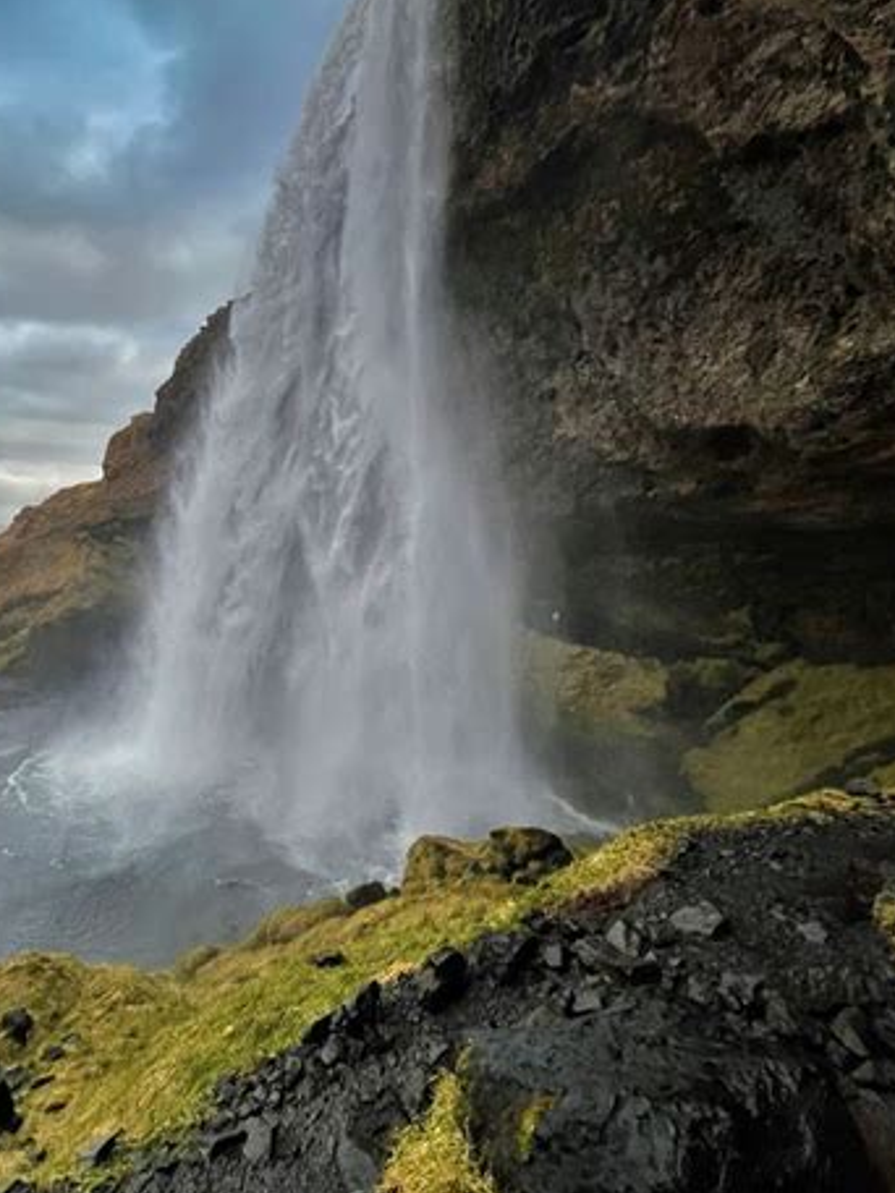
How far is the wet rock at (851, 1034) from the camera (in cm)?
466.0
